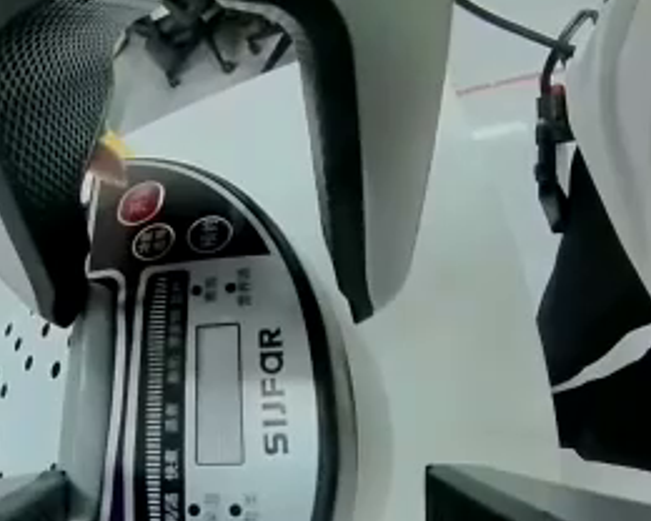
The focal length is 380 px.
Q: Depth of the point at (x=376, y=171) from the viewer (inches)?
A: 4.0
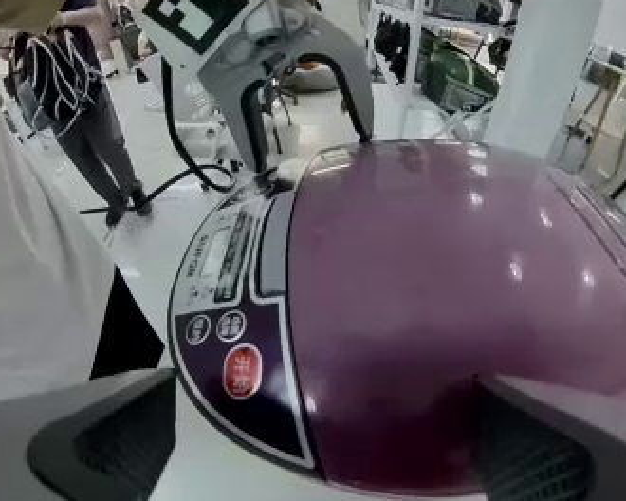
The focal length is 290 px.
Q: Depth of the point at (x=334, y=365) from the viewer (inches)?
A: 4.3
